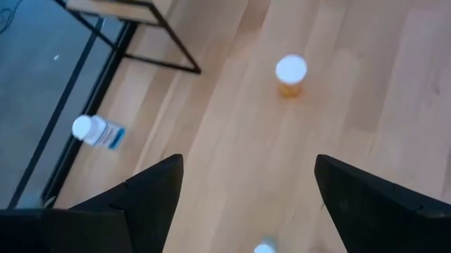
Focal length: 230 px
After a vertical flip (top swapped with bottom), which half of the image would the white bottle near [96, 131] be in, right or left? left
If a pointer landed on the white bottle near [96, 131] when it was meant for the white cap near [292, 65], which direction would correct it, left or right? right
